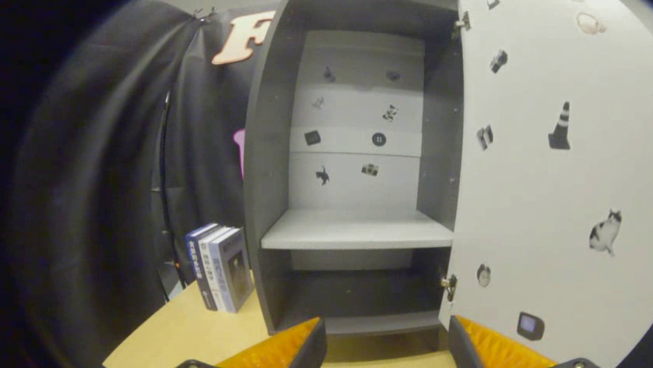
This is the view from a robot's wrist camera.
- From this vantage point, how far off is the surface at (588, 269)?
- ~0.121 metres
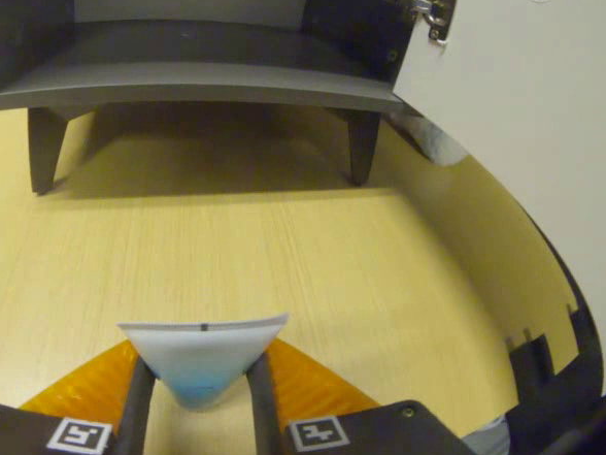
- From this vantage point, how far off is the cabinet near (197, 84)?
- ~0.198 metres
